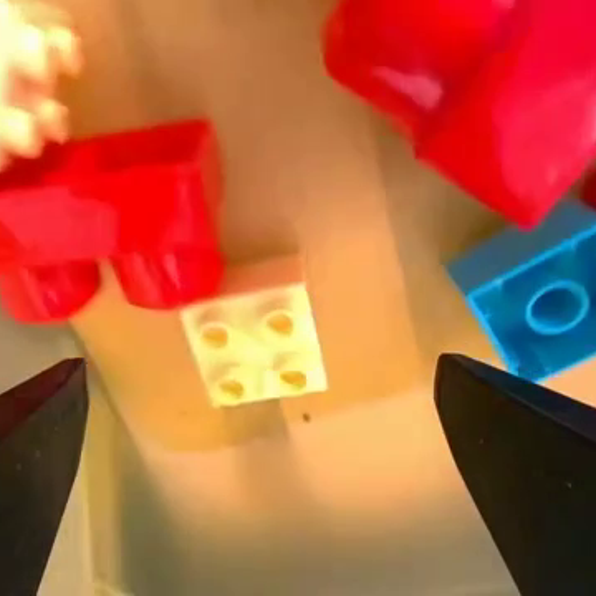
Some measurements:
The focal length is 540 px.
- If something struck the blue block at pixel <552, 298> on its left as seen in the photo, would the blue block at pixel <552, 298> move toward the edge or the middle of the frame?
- The edge
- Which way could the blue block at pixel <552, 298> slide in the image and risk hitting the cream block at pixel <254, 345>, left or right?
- Left
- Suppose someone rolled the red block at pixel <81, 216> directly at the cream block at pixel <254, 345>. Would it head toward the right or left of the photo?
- Right
